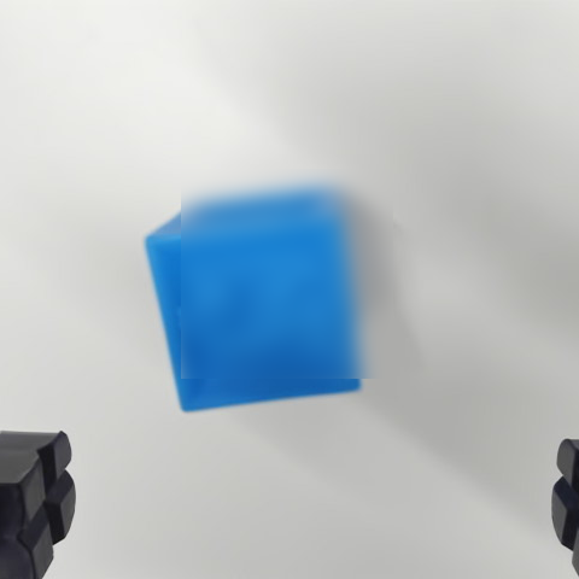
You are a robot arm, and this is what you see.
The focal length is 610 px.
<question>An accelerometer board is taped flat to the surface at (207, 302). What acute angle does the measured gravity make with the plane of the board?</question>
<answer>87°</answer>
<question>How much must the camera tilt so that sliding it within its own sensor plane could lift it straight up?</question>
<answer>74°</answer>
